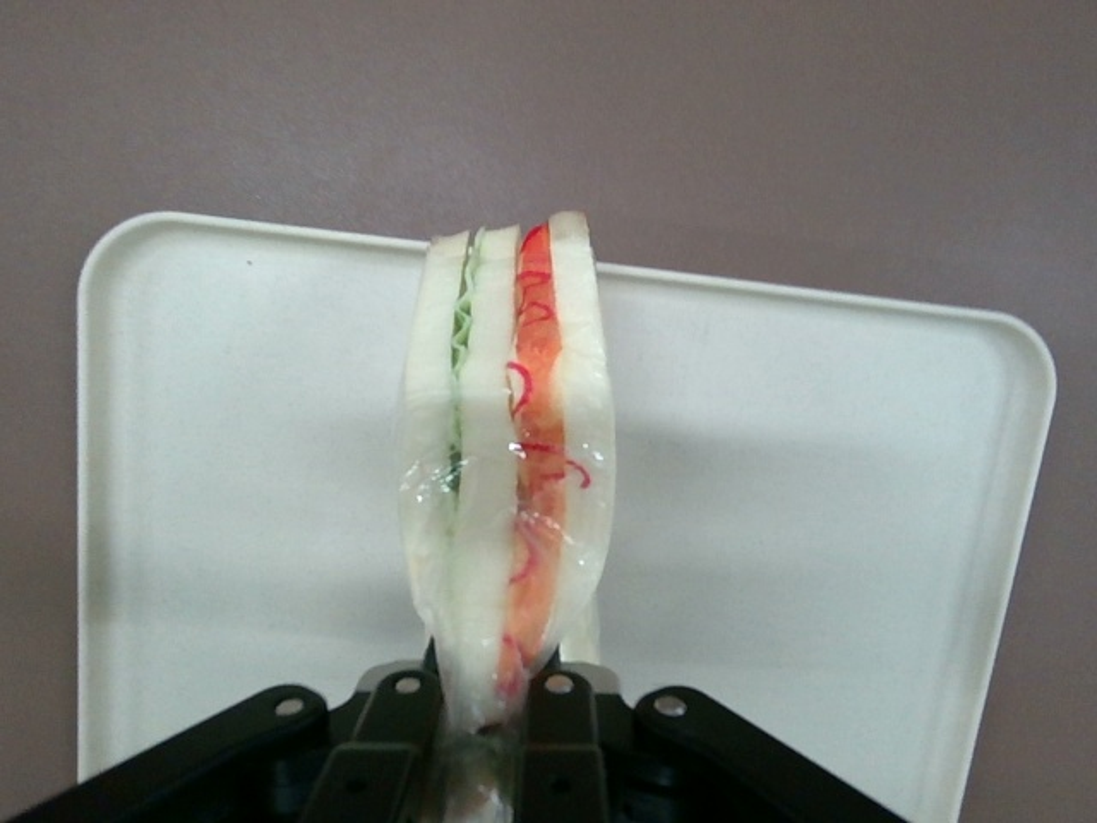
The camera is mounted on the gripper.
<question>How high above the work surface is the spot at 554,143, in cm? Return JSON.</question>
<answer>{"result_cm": 0.0}</answer>
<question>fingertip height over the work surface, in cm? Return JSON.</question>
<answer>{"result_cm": 11.2}</answer>
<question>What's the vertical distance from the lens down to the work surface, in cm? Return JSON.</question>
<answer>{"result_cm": 26.6}</answer>
